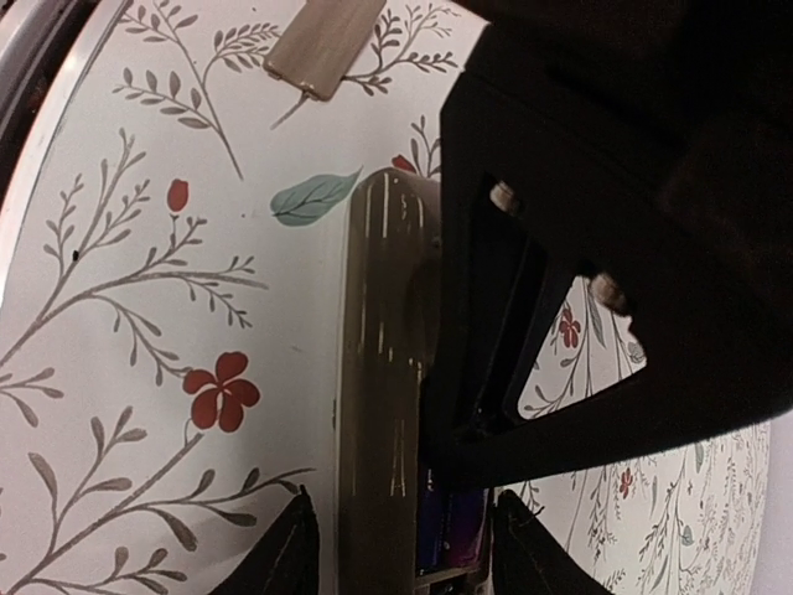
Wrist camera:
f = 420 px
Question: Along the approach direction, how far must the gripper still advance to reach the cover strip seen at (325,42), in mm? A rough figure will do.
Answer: 82 millimetres

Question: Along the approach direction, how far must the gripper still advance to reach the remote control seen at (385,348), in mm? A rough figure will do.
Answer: 18 millimetres

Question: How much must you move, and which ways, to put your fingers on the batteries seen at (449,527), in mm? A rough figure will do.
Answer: 11 millimetres right; 1 millimetre down; 4 millimetres back

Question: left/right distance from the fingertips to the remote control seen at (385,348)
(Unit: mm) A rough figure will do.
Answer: 4 millimetres left

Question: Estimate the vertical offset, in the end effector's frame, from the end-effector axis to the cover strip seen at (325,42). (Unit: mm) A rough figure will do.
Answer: 111 millimetres up

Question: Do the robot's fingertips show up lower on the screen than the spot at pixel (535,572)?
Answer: no

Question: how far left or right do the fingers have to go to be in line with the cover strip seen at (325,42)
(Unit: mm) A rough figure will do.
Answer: 25 millimetres left

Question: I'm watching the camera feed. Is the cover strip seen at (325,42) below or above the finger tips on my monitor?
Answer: above

